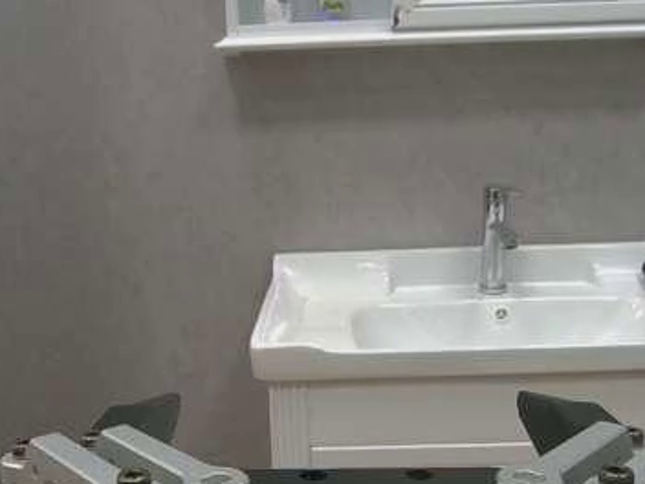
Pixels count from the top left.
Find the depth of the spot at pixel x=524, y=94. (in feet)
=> ~4.3 feet
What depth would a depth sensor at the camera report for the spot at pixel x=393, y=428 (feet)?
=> ~3.0 feet
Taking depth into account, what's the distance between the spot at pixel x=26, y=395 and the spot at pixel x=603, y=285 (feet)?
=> ~3.7 feet
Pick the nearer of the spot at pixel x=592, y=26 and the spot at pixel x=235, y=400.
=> the spot at pixel x=592, y=26
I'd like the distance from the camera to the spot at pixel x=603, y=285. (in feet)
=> ~4.3 feet
